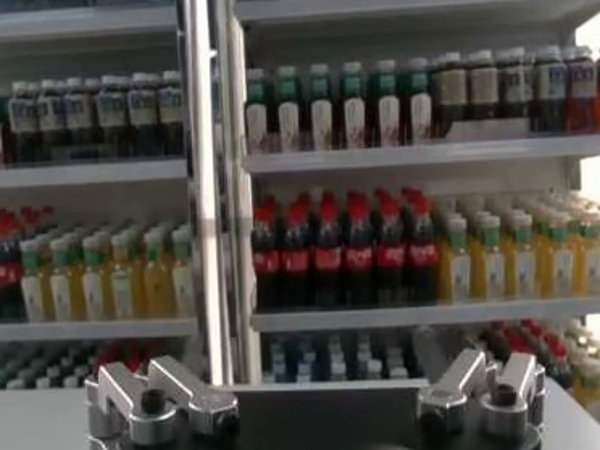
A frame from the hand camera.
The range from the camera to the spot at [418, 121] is 119 cm.
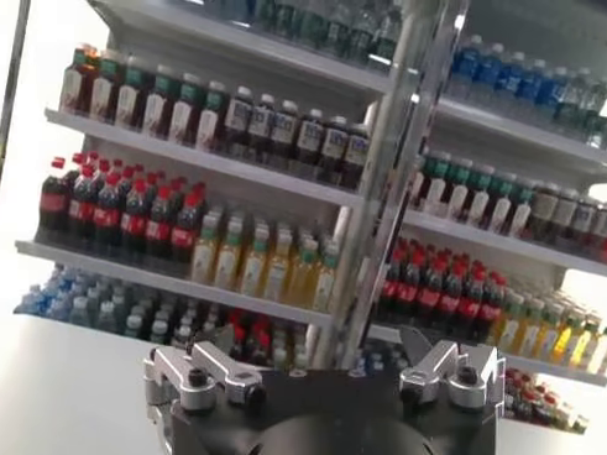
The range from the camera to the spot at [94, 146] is 140 cm.
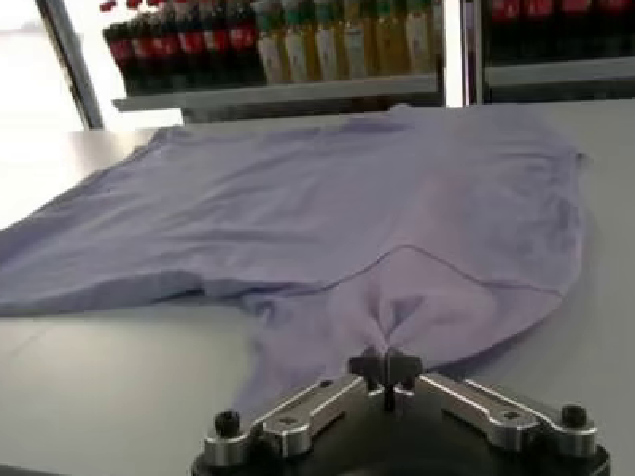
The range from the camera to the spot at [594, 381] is 25 cm.
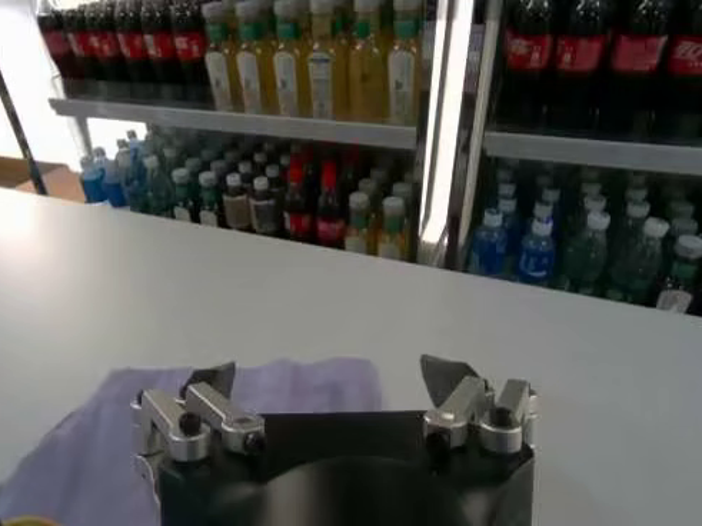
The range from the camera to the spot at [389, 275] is 33 cm.
